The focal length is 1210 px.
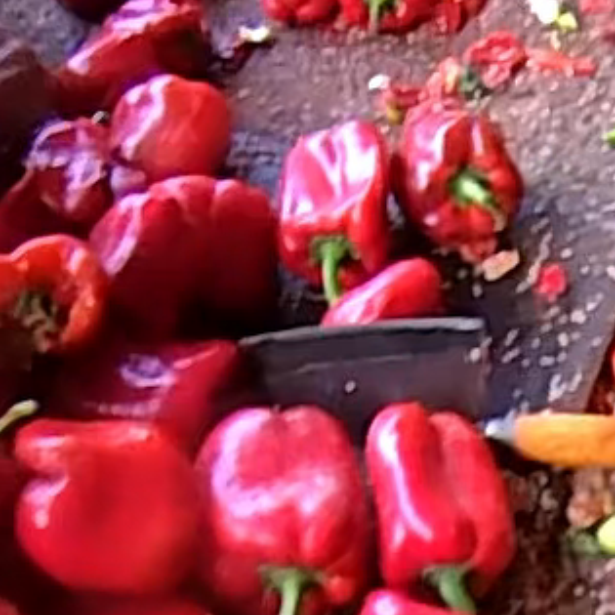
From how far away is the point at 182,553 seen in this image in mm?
668

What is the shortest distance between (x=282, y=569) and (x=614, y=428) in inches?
8.62

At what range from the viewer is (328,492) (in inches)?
26.79

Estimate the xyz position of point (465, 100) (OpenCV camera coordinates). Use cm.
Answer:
(13.4, -17.6, 102.0)

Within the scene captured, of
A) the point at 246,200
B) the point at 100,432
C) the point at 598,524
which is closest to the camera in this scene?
the point at 100,432

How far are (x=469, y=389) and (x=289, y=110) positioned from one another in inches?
14.77

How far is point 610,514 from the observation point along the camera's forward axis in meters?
0.759

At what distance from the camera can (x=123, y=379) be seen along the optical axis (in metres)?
0.772

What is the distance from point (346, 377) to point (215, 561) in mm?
155

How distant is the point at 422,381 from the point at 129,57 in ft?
1.357

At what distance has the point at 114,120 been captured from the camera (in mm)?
922

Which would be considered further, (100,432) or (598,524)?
(598,524)

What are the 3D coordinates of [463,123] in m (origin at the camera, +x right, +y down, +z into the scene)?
(0.109, -0.128, 0.840)

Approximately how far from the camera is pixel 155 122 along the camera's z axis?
3.027 ft

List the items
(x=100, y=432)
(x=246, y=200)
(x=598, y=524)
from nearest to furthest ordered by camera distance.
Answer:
(x=100, y=432), (x=598, y=524), (x=246, y=200)

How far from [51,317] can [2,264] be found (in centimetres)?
4.3

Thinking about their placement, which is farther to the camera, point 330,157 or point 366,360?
point 330,157

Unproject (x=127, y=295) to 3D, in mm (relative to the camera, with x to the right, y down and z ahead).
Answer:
(-115, -8, 784)

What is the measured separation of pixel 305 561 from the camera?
67.7 centimetres

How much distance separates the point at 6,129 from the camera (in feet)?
2.830

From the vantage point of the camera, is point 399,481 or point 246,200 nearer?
point 399,481

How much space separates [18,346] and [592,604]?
1.212 feet

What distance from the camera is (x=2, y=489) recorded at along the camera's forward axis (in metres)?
0.647
